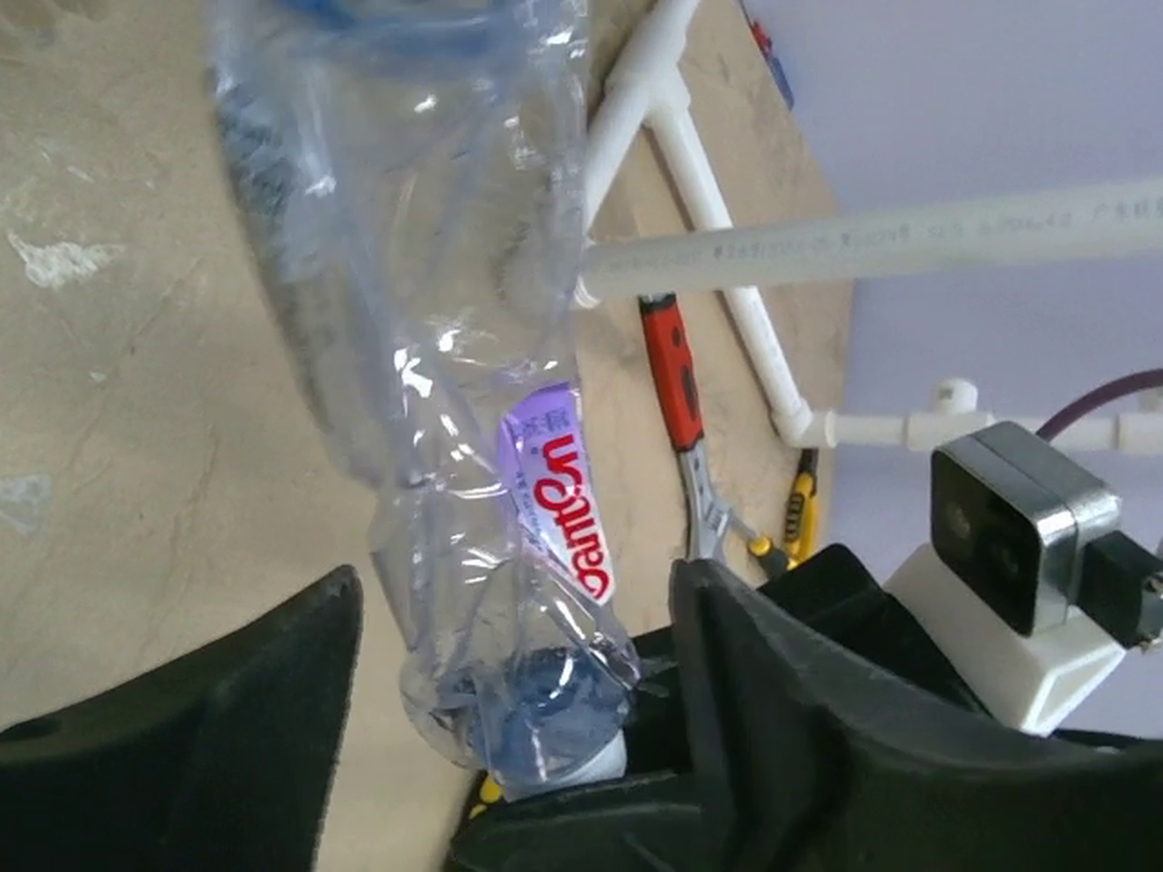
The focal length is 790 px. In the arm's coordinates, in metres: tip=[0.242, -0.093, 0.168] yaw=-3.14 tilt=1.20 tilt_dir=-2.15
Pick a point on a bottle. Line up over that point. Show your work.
Bottle: at (480, 418)
Where the gripper would land: (487, 565)
Offset right in the image ≈ -0.006 m
Offset up in the image ≈ 0.029 m
Image right, in the arm's axes = (cos(yaw), sin(yaw)) = (cos(-3.14), sin(-3.14)) = (-1.000, -0.002)
Image up, in the arm's axes = (-sin(yaw), cos(yaw)) = (0.002, -1.000)
Move = offset right × image right + offset up × image up = -0.006 × (-1.000, -0.002) + 0.029 × (0.002, -1.000) = (0.006, -0.029) m
Target = tip + move = (0.242, -0.093) + (0.006, -0.029) = (0.248, -0.122) m
Distance to move = √(0.006² + (-0.029)²) = 0.030 m
Already lined up (within 0.02 m)? 0.030 ≥ 0.02, so no
